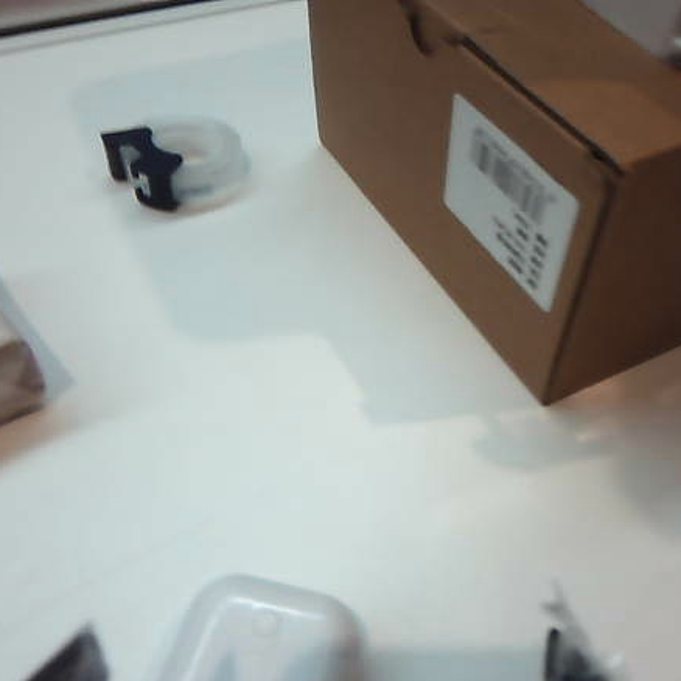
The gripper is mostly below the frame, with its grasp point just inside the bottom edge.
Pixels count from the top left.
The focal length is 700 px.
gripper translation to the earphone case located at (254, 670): left 0.021 metres / down 0.054 metres / forward 0.041 metres
